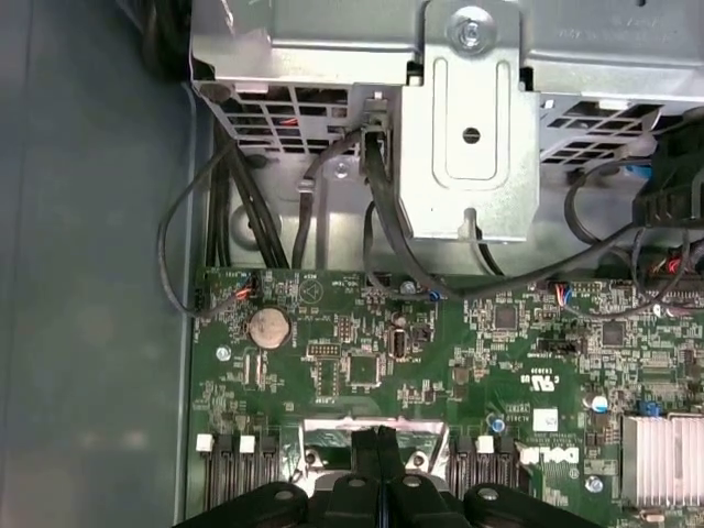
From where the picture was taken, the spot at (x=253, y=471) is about 8.6 inches away.
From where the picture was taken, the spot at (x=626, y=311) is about 9.0 inches away.
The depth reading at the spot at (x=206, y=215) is 9.5 inches.
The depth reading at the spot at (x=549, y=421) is 8.9 inches.
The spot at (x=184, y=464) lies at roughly 8.6 inches from the camera.
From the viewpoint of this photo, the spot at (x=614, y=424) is 9.0 inches away.
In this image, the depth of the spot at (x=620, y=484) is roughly 8.9 inches.
